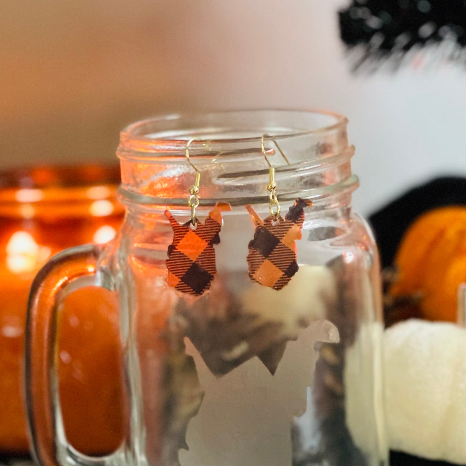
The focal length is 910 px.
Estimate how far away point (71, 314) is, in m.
0.284
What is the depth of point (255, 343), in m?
0.257
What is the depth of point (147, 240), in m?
0.250
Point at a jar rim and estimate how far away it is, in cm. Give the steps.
Location: (188, 129)
Edge pixels: (121, 138), (346, 118)
Apparent size = sqrt((346 - 121)**2 + (138 - 118)**2) = 226 px
Physical size ~ 6.7 cm
Depth = focal length * physical size / apparent size = 910 * 6.7 / 226 = 27.0 cm
